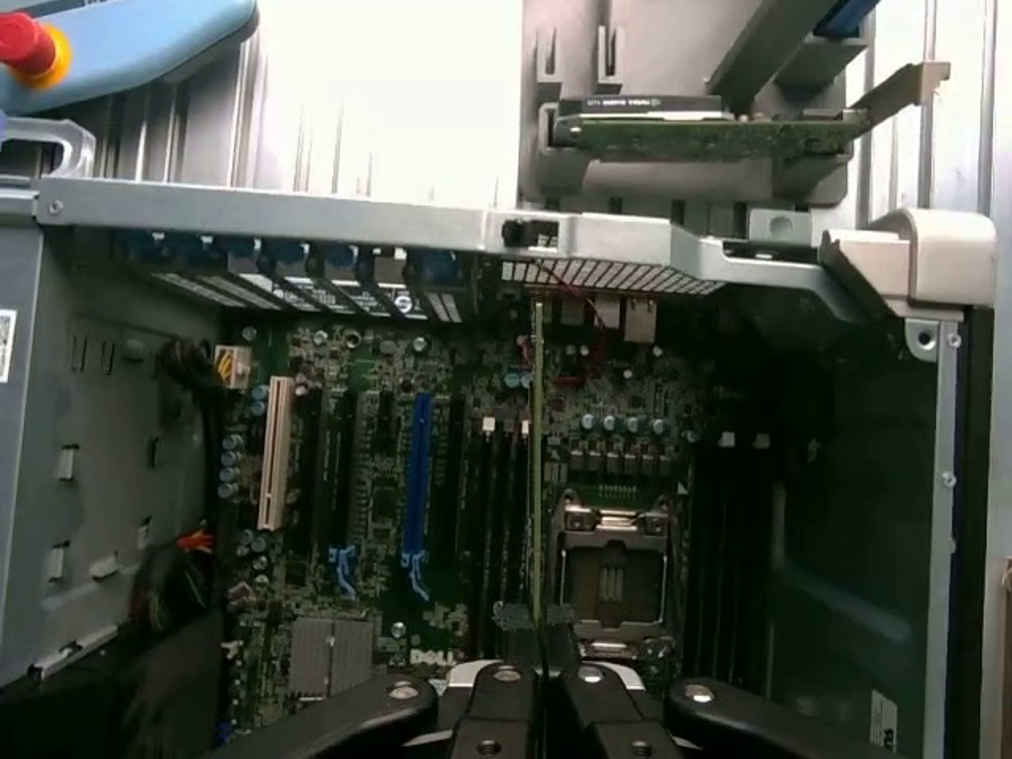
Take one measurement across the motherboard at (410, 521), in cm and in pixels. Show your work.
Actual size ≈ 26.7 cm
Opposite edges: (227, 527), (690, 512)
Size in pixels = √((690 − 227)² + (527 − 512)²) = 463 px
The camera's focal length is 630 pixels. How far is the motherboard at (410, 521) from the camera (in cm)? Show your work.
Distance from the camera = focal length × actual size / size in pixels = 630 × 26.7 / 463 = 36.3 cm
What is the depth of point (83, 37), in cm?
34.8
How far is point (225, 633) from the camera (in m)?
0.355
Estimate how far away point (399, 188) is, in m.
0.386
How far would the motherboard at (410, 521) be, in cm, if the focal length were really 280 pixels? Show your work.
Distance from the camera = focal length × actual size / size in pixels = 280 × 26.7 / 463 = 16.1 cm
